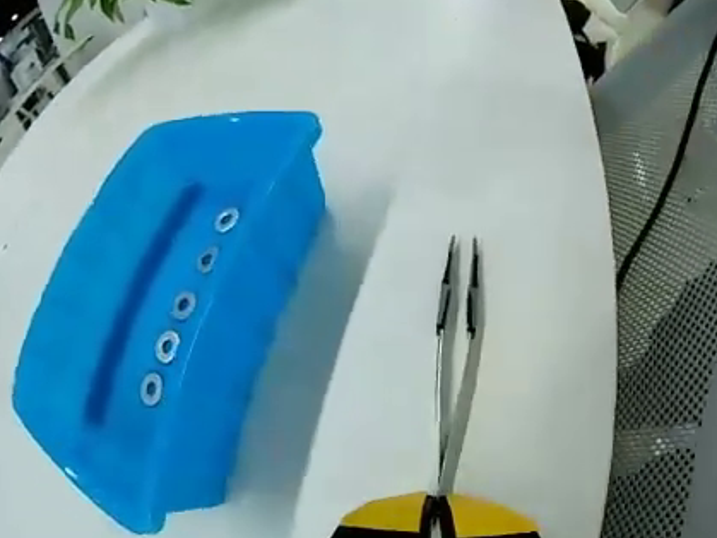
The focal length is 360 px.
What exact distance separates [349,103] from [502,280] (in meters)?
0.165

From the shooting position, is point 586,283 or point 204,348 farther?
point 586,283

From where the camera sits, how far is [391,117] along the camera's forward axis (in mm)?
219

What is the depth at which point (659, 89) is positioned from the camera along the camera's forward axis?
0.168 metres

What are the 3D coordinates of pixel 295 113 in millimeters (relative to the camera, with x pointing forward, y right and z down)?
(146, -30, -67)

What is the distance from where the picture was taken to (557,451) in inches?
4.25

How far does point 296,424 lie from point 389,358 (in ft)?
0.150

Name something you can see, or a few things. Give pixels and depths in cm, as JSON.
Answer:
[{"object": "slim metal tweezers", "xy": [466, 384], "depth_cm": 12.9}, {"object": "shallow blue plastic container", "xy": [165, 317], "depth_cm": 16.7}]

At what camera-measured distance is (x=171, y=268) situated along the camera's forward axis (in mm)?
182

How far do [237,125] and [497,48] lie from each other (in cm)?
24.0

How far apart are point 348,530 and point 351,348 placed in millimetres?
78

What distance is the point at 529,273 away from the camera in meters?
0.148

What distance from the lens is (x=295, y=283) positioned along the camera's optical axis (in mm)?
165

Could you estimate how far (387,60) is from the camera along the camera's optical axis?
26.4 cm

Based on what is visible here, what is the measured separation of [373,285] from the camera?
158mm

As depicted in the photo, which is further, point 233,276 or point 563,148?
point 563,148

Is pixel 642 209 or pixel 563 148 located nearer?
pixel 642 209

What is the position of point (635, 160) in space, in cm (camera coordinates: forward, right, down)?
(17.0, 16.6, -7.6)
